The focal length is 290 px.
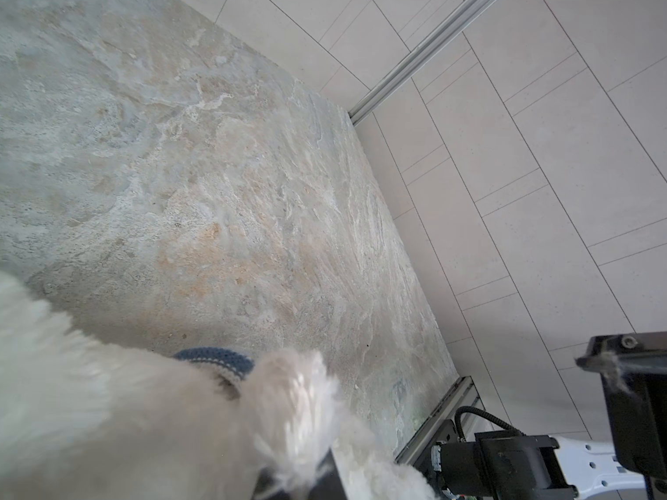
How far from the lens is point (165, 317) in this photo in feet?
0.776

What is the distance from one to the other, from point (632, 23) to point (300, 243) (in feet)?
2.316

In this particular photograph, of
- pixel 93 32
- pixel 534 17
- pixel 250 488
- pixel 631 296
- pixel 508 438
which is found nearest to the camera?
pixel 250 488

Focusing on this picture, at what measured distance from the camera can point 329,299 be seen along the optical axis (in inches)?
17.10

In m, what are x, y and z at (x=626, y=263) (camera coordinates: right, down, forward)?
(0.532, 0.026, 0.615)

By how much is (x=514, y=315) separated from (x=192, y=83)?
754mm

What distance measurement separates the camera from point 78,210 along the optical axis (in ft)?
0.714

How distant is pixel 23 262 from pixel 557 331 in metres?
0.842

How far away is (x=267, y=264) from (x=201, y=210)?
0.099 metres

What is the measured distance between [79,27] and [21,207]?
0.721 ft

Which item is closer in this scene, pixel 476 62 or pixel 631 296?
pixel 631 296

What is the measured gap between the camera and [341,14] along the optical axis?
2.096 feet

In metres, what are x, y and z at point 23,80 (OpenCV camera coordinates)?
(-0.262, -0.135, 0.226)

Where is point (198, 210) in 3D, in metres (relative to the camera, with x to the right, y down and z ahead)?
(-0.151, -0.040, 0.313)

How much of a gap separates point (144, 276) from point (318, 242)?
0.276 metres

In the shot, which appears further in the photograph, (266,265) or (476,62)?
(476,62)

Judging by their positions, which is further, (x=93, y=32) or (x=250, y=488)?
(x=93, y=32)

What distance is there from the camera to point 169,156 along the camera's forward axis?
1.024ft

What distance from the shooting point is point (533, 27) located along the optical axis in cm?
69.7

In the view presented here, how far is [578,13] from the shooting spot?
0.660 meters

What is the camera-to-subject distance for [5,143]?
0.647 ft

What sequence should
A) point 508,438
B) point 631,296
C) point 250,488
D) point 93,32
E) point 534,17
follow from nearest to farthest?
point 250,488 < point 93,32 < point 508,438 < point 631,296 < point 534,17

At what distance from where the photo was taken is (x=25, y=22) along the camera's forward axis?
249mm
